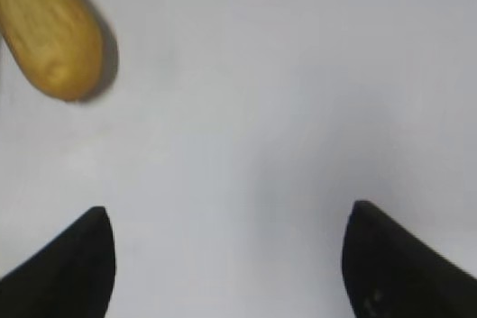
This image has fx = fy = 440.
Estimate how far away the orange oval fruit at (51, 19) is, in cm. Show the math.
Physical span ≈ 6.1 cm
Edges: (7, 45), (83, 1)
Span in the image = sqrt((83 - 7)^2 + (45 - 1)^2) = 88 px
Distance from the camera = focal length * physical span / span in the image = 440 * 6.1 / 88 = 30.5 cm
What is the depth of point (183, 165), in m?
0.363
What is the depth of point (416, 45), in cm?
37.2
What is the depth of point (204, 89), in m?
0.363
